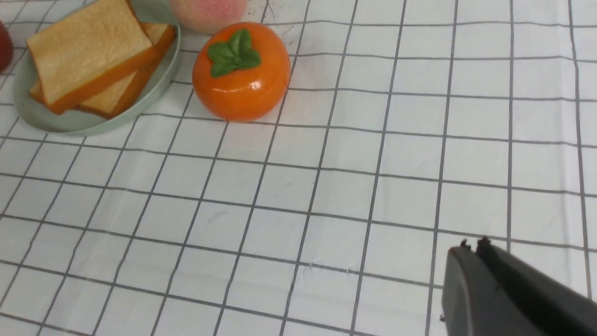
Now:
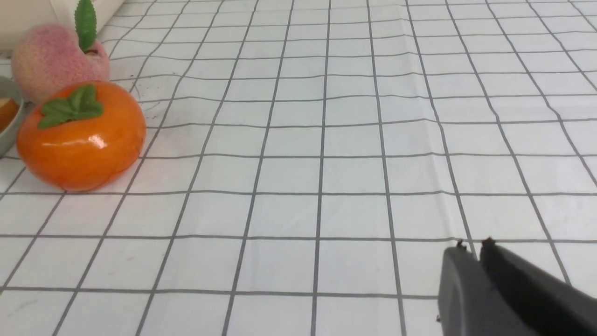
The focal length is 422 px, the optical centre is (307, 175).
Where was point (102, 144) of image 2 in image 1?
[262, 91]
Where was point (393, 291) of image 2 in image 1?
[504, 235]
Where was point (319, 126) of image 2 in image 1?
[447, 58]
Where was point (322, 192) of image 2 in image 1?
[446, 134]
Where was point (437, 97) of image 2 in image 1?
[578, 25]
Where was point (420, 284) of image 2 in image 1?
[529, 231]
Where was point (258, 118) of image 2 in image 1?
[386, 47]
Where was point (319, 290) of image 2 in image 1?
[439, 227]
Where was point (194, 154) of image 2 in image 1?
[329, 87]
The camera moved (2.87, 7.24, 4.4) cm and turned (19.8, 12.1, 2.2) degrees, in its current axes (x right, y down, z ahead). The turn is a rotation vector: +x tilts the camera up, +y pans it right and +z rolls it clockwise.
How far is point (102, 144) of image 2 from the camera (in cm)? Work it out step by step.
In image 1: (262, 91)
Lens distortion: small
Without the rotation = (262, 91) rotated by (-19.8, -12.1, -2.2) degrees = (168, 242)
Disparity in y = 242 - 144 = 98 px
Pixels from centre = 242 - 175 = 67 px
Depth = (focal length × move down - pixels from centre × move ahead) / disparity = (422 × 7.24 - 67 × 4.4) / 98 = (3055.28 - 294.8) / 98 = 2760.48 / 98 = 28.2 cm
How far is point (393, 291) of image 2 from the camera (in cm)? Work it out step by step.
In image 1: (504, 235)
Lens distortion: small
Without the rotation = (504, 235) rotated by (-19.8, -12.1, -2.2) degrees = (423, 381)
Disparity in y = 381 - 291 = 90 px
Pixels from centre = 381 - 175 = 206 px
Depth = (focal length × move down - pixels from centre × move ahead) / disparity = (422 × 7.24 - 206 × 4.4) / 90 = (3055.28 - 906.4) / 90 = 2148.88 / 90 = 23.9 cm
